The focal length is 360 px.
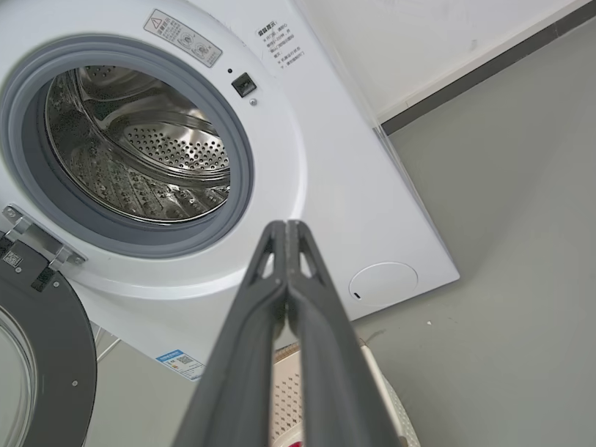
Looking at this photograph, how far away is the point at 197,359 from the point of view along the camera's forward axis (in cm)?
75.5

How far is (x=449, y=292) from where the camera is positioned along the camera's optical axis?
0.647 metres

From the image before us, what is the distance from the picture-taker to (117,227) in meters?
0.599

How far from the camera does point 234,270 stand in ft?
1.998

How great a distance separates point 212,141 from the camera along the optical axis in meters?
0.869

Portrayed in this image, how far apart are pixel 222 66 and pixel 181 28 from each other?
0.186ft

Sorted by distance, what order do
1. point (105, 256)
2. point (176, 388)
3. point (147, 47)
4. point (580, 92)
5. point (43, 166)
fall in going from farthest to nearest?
point (176, 388) > point (580, 92) > point (105, 256) > point (43, 166) > point (147, 47)

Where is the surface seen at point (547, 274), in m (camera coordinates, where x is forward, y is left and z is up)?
(0.573, -0.381, -0.078)

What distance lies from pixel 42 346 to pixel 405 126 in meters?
0.991

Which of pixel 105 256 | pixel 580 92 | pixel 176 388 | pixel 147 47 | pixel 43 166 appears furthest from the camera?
pixel 176 388

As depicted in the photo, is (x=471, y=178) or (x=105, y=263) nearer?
(x=105, y=263)

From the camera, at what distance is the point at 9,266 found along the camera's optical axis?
498mm

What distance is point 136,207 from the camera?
0.783 metres

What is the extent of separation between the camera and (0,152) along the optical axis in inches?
18.45

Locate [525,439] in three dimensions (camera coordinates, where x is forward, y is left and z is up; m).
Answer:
(0.461, -0.280, -0.267)

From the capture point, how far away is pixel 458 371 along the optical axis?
55.8cm

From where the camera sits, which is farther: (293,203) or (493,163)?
(493,163)

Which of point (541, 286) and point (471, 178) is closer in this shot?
point (541, 286)

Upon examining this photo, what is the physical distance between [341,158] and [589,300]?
403 millimetres

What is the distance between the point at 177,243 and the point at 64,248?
0.183 metres

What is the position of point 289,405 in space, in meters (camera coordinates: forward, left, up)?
(0.609, 0.016, -0.301)

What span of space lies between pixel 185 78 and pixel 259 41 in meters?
0.100

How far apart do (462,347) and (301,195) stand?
346 mm
